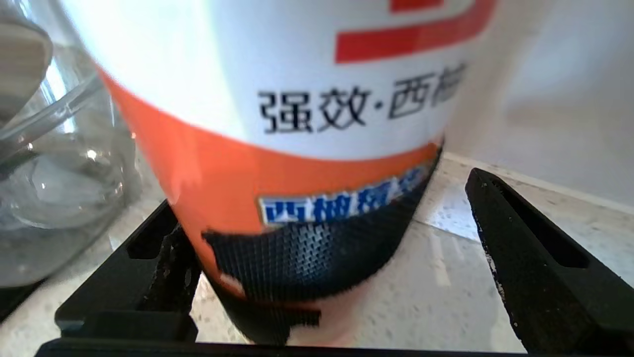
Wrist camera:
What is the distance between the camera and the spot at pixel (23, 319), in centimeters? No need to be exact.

14 centimeters

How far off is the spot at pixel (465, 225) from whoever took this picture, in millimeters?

188 millimeters

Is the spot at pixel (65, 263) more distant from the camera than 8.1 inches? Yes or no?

No

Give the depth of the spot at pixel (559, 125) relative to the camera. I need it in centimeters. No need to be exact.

16 centimeters

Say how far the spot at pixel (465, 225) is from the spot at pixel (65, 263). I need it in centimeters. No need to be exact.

21 centimeters

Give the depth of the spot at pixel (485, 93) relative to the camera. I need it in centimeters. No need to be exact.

16 centimeters

